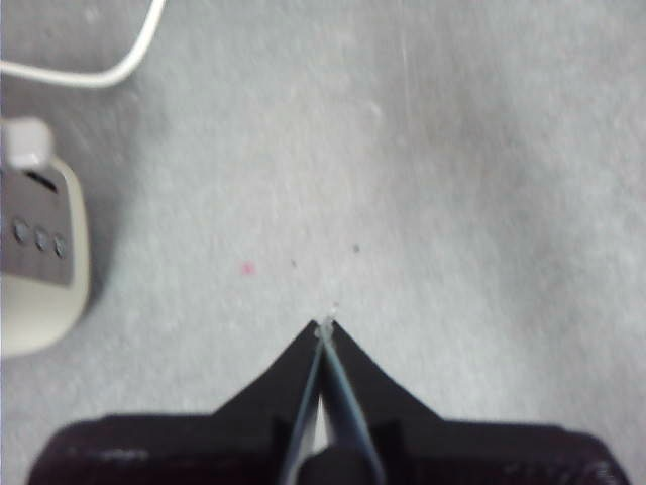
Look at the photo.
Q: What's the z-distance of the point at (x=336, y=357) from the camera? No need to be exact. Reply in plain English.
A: 11 cm or so.
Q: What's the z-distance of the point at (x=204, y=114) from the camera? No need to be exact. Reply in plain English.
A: 39 cm or so.
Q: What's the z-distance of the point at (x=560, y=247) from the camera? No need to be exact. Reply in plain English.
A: 38 cm or so.
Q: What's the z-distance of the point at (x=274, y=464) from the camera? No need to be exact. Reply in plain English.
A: 6 cm or so.
